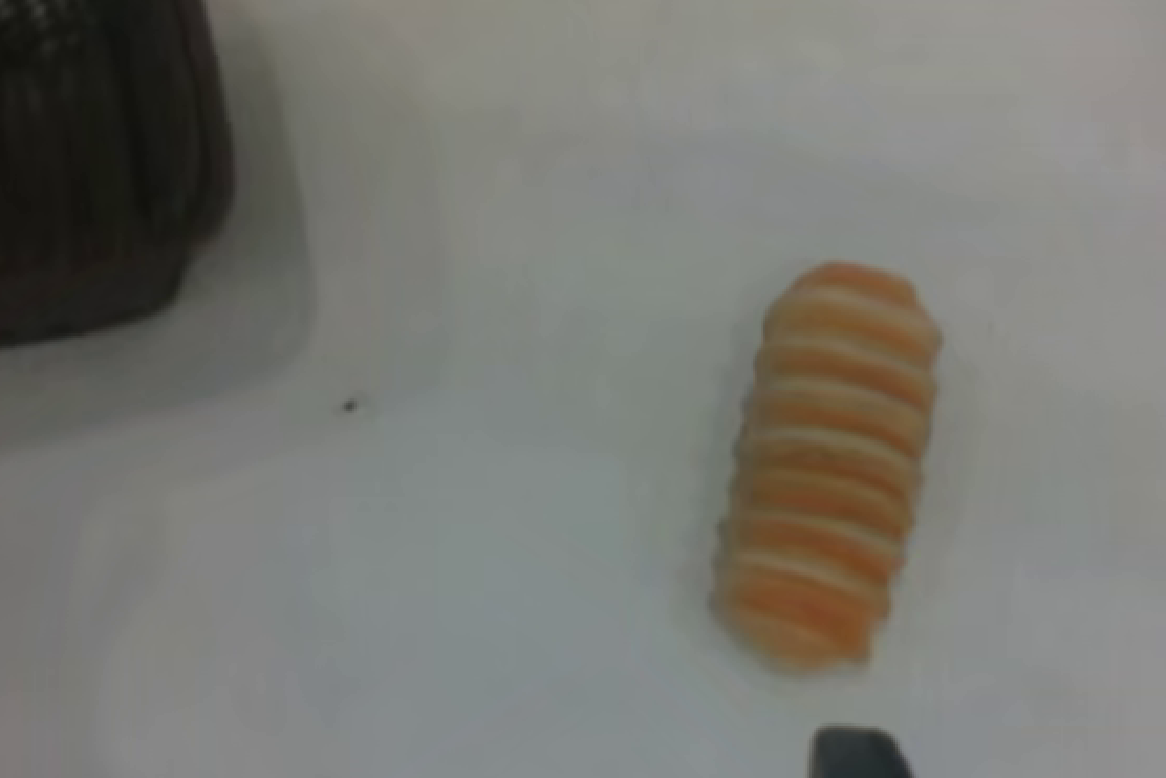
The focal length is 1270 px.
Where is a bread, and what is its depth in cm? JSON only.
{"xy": [829, 493], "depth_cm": 41.4}
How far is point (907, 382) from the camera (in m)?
0.435
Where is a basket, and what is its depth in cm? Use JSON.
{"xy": [74, 158], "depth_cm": 47.5}
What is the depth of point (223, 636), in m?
0.458
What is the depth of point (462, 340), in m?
0.497
